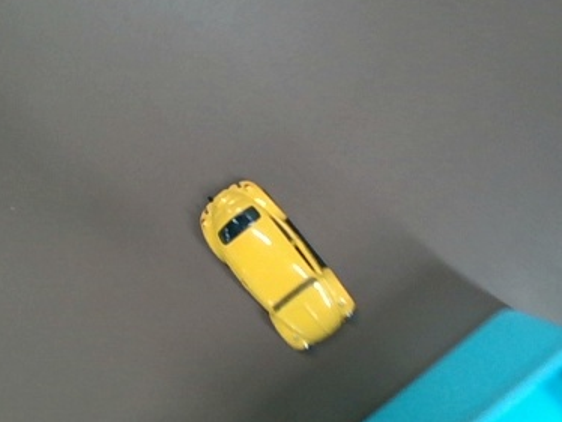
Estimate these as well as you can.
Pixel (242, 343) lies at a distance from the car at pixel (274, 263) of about 6.5 centimetres.
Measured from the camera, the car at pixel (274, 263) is 32.1 centimetres away.
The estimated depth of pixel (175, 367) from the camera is 35.5 centimetres.
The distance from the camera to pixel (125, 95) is 34.4 centimetres.
